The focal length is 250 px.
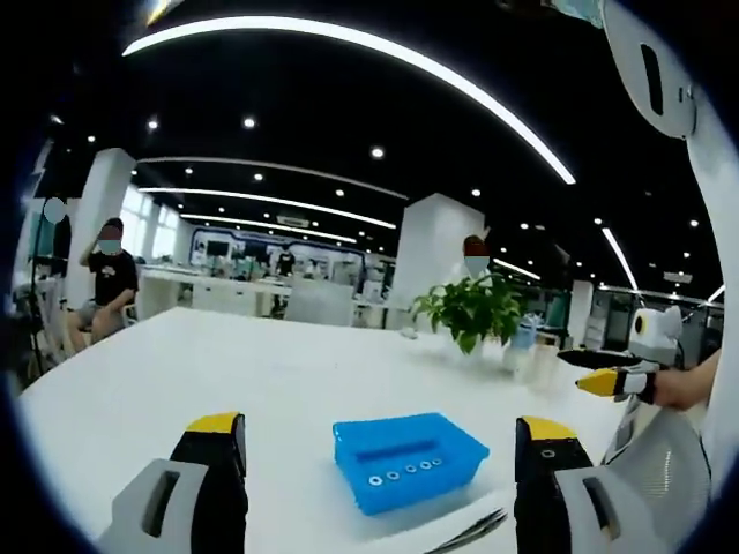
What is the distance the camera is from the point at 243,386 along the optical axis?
15.81 inches

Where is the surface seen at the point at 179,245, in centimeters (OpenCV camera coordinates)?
(-485.2, -130.2, 425.0)

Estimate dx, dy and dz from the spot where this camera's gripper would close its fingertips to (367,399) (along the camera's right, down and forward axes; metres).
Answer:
(-0.031, 0.147, 0.353)

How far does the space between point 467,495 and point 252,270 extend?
5.380 meters

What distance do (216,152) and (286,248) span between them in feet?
8.590

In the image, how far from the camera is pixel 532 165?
209.1cm

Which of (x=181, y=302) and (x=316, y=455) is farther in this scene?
(x=181, y=302)

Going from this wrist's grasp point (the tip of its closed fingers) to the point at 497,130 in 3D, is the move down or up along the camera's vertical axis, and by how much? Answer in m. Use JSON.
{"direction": "up", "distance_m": 1.757}

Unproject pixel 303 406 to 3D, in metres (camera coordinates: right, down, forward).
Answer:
(-0.140, 0.193, 0.391)

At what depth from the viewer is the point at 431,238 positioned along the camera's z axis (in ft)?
10.535

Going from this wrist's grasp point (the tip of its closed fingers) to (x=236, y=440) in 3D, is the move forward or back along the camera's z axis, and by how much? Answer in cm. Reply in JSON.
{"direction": "back", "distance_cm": 4.2}

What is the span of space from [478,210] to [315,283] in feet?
9.780

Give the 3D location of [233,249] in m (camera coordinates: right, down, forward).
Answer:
(-3.215, -1.078, 4.527)

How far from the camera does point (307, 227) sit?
194.41 inches

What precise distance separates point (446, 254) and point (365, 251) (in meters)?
2.427

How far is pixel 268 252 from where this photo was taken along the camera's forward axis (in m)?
4.801

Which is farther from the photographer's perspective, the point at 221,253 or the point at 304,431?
the point at 221,253

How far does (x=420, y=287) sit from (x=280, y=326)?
2.510 m

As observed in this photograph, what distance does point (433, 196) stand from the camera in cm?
324.6

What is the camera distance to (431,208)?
3.269m

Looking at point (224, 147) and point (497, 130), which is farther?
point (224, 147)

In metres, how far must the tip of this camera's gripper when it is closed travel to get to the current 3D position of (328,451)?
0.236

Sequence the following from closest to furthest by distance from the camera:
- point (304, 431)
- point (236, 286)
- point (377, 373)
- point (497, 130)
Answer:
point (304, 431), point (377, 373), point (497, 130), point (236, 286)

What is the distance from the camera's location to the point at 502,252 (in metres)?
4.446

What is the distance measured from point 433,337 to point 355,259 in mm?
4132

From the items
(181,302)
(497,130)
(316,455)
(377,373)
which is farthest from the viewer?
(181,302)

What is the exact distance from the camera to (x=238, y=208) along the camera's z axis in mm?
4584
